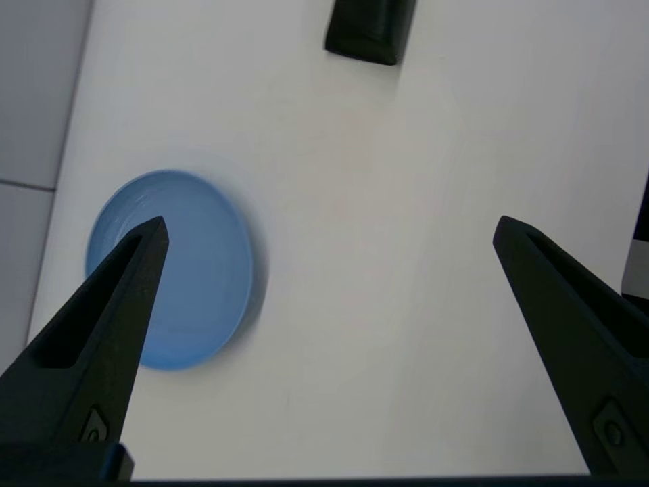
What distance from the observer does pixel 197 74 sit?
46.3cm

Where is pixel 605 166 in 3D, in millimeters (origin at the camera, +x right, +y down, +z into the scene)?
(217, -60, 347)

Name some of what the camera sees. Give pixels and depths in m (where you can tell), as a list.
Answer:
- plate [203, 270]: 0.444 m
- glasses case [371, 28]
- white table [379, 284]: 0.395 m

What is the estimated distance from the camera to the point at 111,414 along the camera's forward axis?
7.9 cm

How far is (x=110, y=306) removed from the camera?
0.082m

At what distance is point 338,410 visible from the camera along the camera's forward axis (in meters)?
0.400

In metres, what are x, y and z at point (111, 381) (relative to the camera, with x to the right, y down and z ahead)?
(-0.040, 0.026, 0.079)

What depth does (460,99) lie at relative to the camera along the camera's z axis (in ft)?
1.253

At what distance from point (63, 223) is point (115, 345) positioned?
51.0cm

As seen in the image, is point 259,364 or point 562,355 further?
point 259,364

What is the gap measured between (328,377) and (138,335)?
32.9cm

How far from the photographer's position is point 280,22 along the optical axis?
43.7 centimetres

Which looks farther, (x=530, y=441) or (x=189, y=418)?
(x=189, y=418)

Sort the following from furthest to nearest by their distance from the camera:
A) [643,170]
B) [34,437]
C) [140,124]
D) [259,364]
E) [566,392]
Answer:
[140,124] → [259,364] → [643,170] → [566,392] → [34,437]

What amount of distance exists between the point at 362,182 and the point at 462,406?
0.213m

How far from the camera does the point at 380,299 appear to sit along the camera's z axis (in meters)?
0.394

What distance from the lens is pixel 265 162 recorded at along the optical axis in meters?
0.434

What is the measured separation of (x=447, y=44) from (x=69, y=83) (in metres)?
0.422
